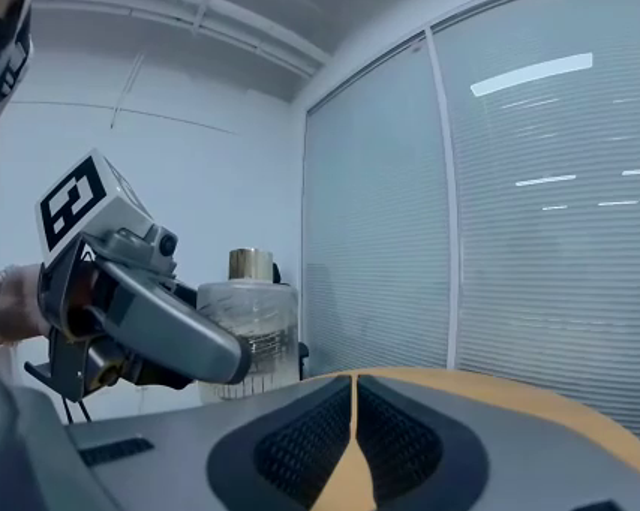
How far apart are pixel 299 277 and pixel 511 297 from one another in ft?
4.345

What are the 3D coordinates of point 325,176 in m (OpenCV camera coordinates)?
(0.032, -0.521, 1.450)

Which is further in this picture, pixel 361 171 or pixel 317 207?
pixel 317 207

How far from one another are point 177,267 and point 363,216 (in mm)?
1245

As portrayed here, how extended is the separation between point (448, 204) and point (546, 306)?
50.3 centimetres

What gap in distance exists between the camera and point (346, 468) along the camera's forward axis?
325 millimetres

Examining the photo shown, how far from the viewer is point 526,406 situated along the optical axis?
38.3cm

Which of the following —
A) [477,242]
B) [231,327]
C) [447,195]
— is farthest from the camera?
[447,195]

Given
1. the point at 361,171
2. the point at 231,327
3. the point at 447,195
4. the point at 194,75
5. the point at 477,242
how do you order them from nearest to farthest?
1. the point at 231,327
2. the point at 477,242
3. the point at 447,195
4. the point at 361,171
5. the point at 194,75

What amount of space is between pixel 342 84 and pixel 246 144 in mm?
860

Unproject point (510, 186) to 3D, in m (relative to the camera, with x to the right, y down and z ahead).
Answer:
(0.638, -0.244, 0.597)

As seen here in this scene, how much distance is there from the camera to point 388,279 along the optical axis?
1022 millimetres

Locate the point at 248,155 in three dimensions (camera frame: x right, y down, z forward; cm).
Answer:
(-58.3, -79.4, 171.9)

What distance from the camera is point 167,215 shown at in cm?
140.2

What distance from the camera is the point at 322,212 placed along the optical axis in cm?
146.2

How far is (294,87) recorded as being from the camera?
1.919 m

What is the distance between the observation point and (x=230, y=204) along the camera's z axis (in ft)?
5.377

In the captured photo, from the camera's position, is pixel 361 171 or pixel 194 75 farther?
pixel 194 75

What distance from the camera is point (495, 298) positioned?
63.1 centimetres

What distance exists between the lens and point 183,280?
4.744 feet

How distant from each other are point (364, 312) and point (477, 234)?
66.8cm

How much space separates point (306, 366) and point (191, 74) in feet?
7.991

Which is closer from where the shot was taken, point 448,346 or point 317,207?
point 448,346
